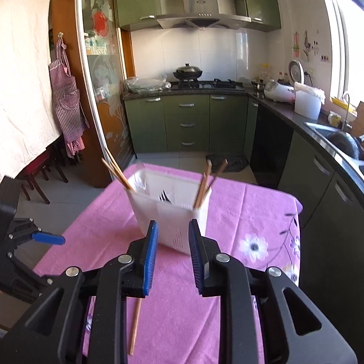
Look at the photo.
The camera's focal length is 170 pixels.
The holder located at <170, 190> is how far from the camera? about 31.9 cm
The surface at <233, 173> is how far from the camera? about 175.7 cm
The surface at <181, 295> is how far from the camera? about 27.5 cm
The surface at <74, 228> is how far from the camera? about 40.3 cm
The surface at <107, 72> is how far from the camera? about 122.5 cm
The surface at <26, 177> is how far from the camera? about 122.3 cm
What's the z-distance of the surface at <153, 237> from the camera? about 10.0 cm
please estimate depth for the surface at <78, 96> about 101.8 cm
